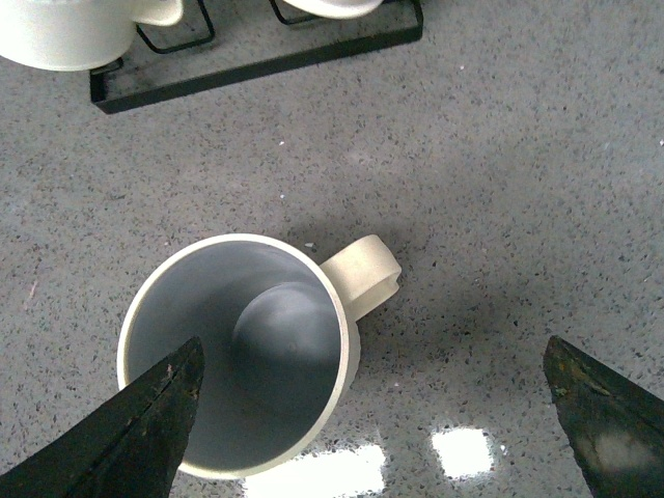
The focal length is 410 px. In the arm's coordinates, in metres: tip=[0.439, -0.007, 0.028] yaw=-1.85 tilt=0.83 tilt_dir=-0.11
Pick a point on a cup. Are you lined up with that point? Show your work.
Cup: pixel (273, 315)
Going straight down, the gripper lands at: (389, 362)
Gap right in the image ~ -0.065 m
Gap up in the image ~ 0.025 m
Image right, in the arm's axes = (cos(yaw), sin(yaw)) = (cos(-1.85), sin(-1.85)) = (-0.276, -0.961)
Image up, in the arm's axes = (-sin(yaw), cos(yaw)) = (0.961, -0.276)
Move = gap right * image right + gap up * image up = -0.065 * (-0.276, -0.961) + 0.025 * (0.961, -0.276) = (0.042, 0.056) m
Goal = tip + move = (0.439, -0.007) + (0.042, 0.056) = (0.481, 0.049) m
Length of the move = sqrt(0.042**2 + 0.056**2) = 0.070 m
Lined up (within 0.02 m)? 0.070 >= 0.02, so no
